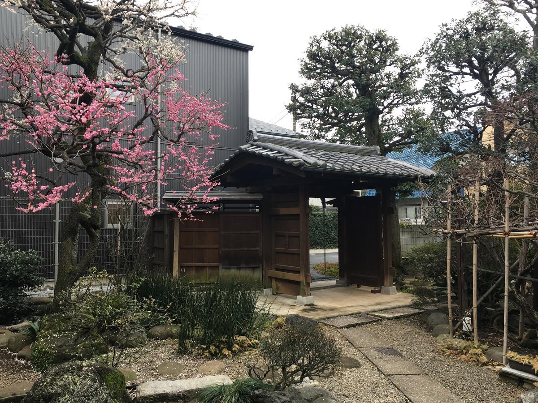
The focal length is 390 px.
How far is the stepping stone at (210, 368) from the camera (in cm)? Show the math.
Opposite edges: (198, 369), (225, 366)
Real size ≈ 27.4 cm
Apparent size = √((225 - 198)² + (369 - 366)²) = 27 px
Distance = focal length × real size / apparent size = 390 × 27.4 / 27 = 395.8 cm
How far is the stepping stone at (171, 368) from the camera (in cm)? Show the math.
Opposite edges: (157, 367), (183, 369)
Real size ≈ 26.1 cm
Apparent size = √((183 - 157)² + (369 - 367)²) = 26 px
Distance = focal length × real size / apparent size = 390 × 26.1 / 26 = 391.5 cm
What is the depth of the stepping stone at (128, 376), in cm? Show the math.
Opposite edges: (118, 369), (136, 379)
Real size ≈ 19.8 cm
Apparent size = √((136 - 118)² + (379 - 369)²) = 21 px
Distance = focal length × real size / apparent size = 390 × 19.8 / 21 = 367.7 cm
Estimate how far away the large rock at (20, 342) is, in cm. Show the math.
Opposite edges: (8, 349), (28, 336)
Real size ≈ 29.2 cm
Apparent size = √((28 - 8)² + (349 - 336)²) = 24 px
Distance = focal length × real size / apparent size = 390 × 29.2 / 24 = 474.5 cm
